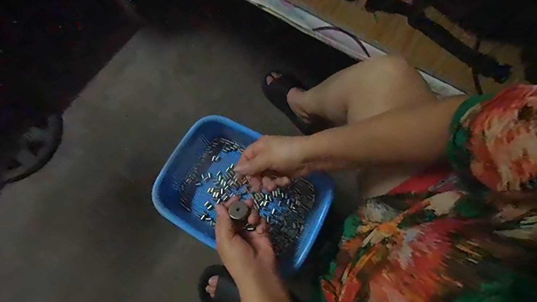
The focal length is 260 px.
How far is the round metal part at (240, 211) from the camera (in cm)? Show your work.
Edge pixels: (227, 210), (250, 210)
True size ~ 3.4 cm
Size in the image = 250 - 227 = 23 px
Depth = focal length * true size / size in the image = 260 * 3.4 / 23 = 38.4 cm
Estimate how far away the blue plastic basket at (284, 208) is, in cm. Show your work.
Edge pixels: (170, 154), (314, 243)
True size ~ 31.9 cm
Size in the image = sqrt((314 - 170)**2 + (243 - 154)**2) = 169 px
Depth = focal length * true size / size in the image = 260 * 31.9 / 169 = 49.1 cm
